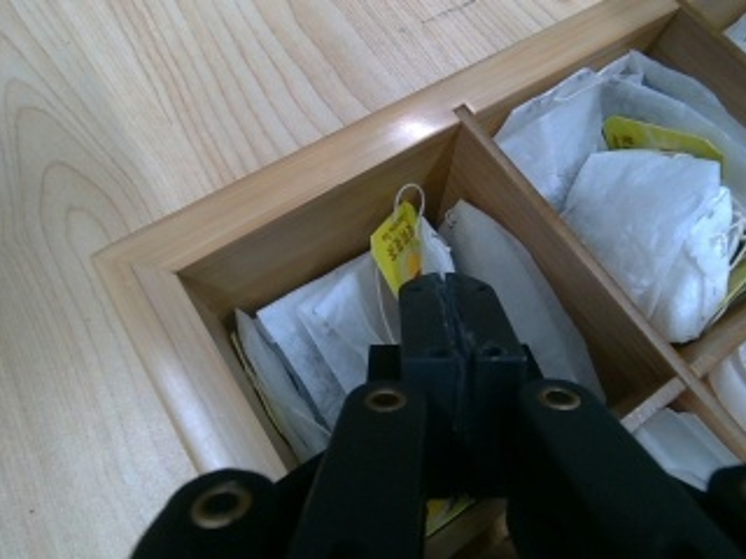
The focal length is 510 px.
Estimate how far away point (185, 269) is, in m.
0.094
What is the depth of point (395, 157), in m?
0.106
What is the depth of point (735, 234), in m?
0.111
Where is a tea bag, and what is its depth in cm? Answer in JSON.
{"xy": [493, 255], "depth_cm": 11.6}
